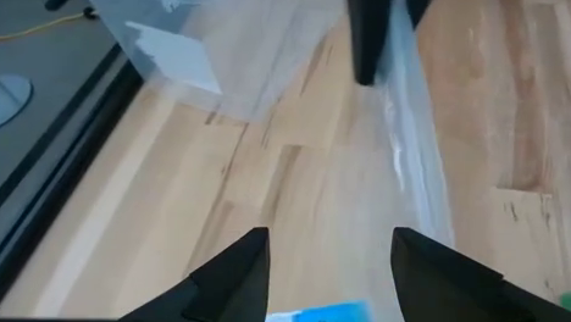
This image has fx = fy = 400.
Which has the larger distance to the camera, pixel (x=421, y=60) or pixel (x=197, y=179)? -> pixel (x=421, y=60)
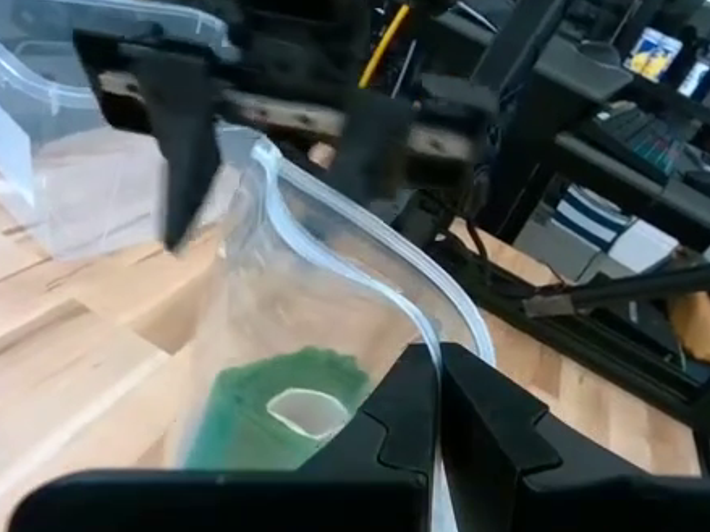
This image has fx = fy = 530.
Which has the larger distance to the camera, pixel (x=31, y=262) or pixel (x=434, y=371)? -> pixel (x=31, y=262)
